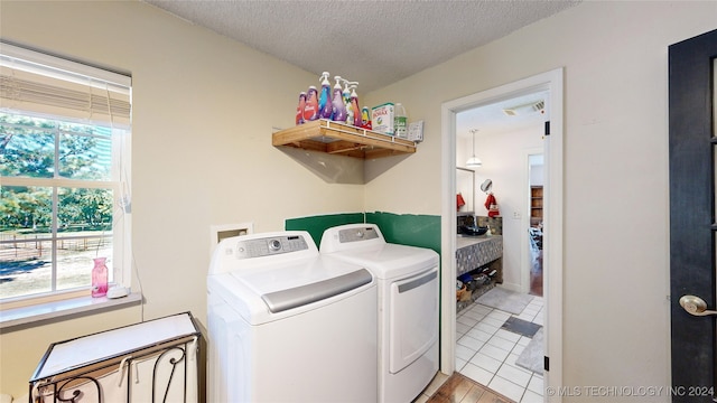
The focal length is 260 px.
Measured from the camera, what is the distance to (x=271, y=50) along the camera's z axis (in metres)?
1.76

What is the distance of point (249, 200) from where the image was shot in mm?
1706

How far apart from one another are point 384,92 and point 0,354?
2591 mm

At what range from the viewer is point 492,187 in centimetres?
401

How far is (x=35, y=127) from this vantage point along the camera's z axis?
114 centimetres

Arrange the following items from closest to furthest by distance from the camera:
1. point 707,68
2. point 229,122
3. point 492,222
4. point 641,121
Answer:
point 707,68
point 641,121
point 229,122
point 492,222

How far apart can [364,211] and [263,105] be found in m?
1.25

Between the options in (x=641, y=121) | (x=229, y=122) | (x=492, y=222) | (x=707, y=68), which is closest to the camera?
(x=707, y=68)

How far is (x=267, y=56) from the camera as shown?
180 cm

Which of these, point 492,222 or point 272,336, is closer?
point 272,336

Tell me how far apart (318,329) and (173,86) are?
1.46m

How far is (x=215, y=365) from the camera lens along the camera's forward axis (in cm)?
129

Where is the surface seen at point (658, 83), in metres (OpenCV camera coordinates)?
(1.32, -0.52, 1.15)

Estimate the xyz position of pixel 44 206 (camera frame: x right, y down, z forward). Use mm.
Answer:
(-1398, 22, 1163)

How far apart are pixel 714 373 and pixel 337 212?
6.69 feet

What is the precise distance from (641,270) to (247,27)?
2372 millimetres

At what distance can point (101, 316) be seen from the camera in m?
1.21

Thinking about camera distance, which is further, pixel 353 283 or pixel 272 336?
pixel 353 283

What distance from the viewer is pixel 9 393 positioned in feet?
3.40

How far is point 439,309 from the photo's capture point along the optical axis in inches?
76.2

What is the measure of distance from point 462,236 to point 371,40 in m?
2.96

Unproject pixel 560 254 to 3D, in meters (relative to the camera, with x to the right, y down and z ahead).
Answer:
(1.09, 0.29, 1.41)
